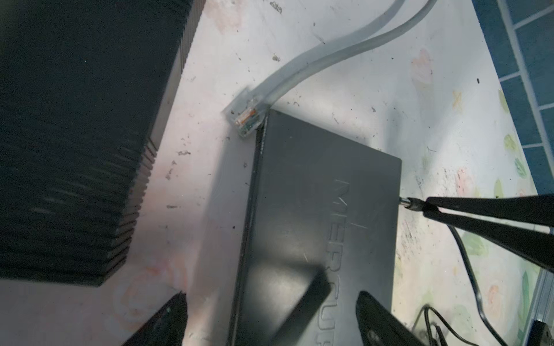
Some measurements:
Along the viewing direction, how far away is the bench located at (374, 75)? Use a full sentence. Answer: The depth of the bench located at (374, 75) is 163 millimetres.
I'd like the distance from the camera to the spot at (475, 314). Use a full sentence. Answer: From the viewpoint of this photo, the spot at (475, 314) is 218 millimetres away.
Depth reading at the spot at (356, 241)? Use a full sentence. Answer: The spot at (356, 241) is at a depth of 117 millimetres.
When you look at this photo, can you tell me which of the two, the spot at (354, 331) or the spot at (137, 48), is positioned farther away from the camera that took it? Use a full sentence. Answer: Comparing the spot at (354, 331) with the spot at (137, 48), the object at greater depth is the spot at (354, 331).
which is nearer, the spot at (416, 307) or the spot at (192, 266)
Use a full sentence. Answer: In the comparison between the spot at (416, 307) and the spot at (192, 266), the closer to the camera is the spot at (192, 266).
Give me the depth of the spot at (333, 307). Use a full sentence. Answer: The depth of the spot at (333, 307) is 106 millimetres.
